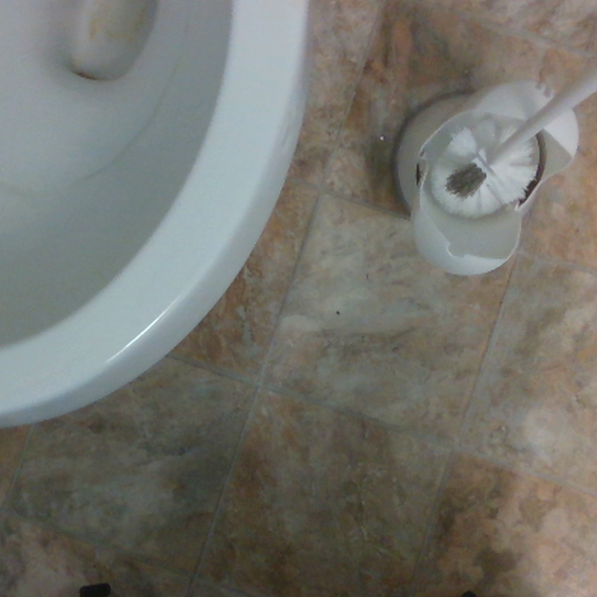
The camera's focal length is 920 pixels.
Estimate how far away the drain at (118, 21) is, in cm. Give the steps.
True size ≈ 7.1 cm
Opposite edges: (67, 21), (152, 21)
Size in pixels = 152 - 67 = 85 px
Distance from the camera = focal length * true size / size in pixels = 920 * 7.1 / 85 = 76.8 cm
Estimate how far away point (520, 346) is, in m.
0.867
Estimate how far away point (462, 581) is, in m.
0.863
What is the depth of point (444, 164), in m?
0.768
